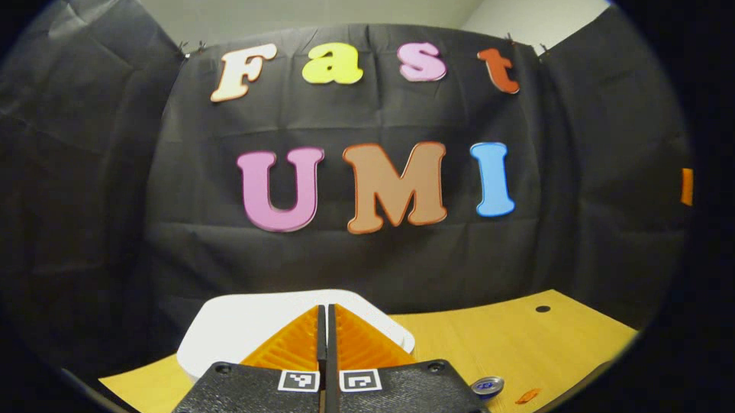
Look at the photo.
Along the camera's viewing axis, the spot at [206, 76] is 695 mm out.
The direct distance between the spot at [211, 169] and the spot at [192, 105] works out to 341 mm.
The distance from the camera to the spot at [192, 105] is 687 mm.
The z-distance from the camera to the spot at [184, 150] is 684 mm.
